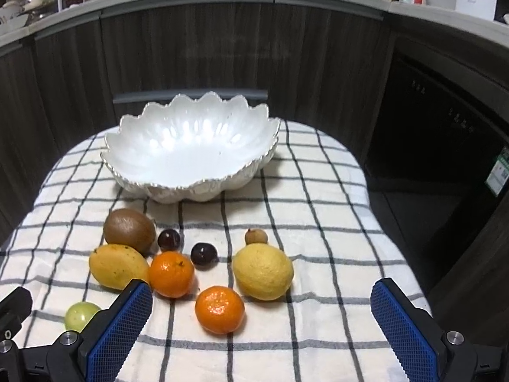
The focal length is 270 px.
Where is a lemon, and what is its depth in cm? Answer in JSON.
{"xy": [262, 269], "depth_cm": 23.9}
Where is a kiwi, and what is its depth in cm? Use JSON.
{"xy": [125, 226], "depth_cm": 27.2}
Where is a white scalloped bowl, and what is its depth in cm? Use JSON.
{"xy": [186, 149], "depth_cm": 45.8}
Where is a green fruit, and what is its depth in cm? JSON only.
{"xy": [79, 314], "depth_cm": 18.7}
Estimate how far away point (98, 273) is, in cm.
23.8
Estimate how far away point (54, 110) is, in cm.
84.2
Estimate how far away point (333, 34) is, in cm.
71.1
